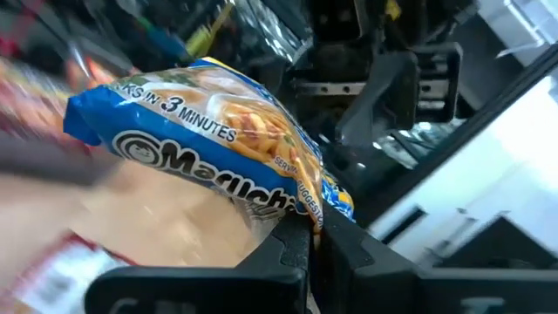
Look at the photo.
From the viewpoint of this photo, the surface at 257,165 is 91 millimeters away.
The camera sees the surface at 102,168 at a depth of 417 millimeters.
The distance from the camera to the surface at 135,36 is 1851 millimeters.
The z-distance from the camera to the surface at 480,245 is 2470 millimeters.
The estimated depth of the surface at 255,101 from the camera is 104 millimeters.
